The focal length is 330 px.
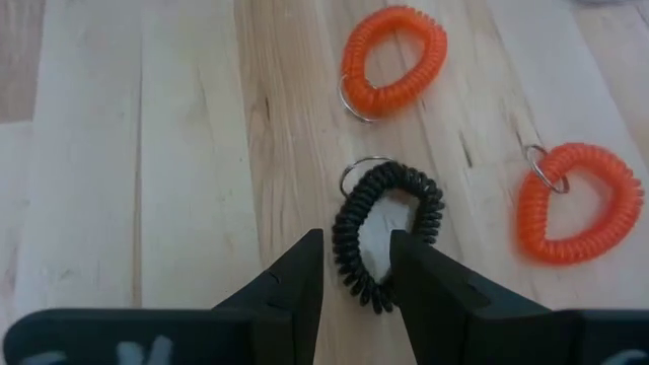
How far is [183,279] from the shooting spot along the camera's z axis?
0.119 m

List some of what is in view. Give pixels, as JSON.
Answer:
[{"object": "black keychain", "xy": [387, 233]}]

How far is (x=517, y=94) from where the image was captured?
15.3 centimetres

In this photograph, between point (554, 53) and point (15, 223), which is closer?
point (15, 223)

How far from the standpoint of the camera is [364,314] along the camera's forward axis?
11.9cm

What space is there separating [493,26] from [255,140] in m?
0.133

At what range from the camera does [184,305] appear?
0.382 ft

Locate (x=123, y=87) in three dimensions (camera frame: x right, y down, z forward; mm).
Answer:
(-88, -42, 142)

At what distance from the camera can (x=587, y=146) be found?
14.0cm

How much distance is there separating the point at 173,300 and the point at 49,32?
0.135 m

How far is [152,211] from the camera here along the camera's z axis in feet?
0.414

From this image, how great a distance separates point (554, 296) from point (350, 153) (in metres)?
0.097

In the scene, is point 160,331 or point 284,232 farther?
point 284,232

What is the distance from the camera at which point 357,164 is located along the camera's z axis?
0.137 metres

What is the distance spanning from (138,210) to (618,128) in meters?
0.212

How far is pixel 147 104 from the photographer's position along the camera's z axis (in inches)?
5.50

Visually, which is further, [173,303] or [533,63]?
[533,63]

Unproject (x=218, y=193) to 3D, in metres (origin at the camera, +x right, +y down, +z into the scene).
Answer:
(-0.042, 0.003, 0.130)
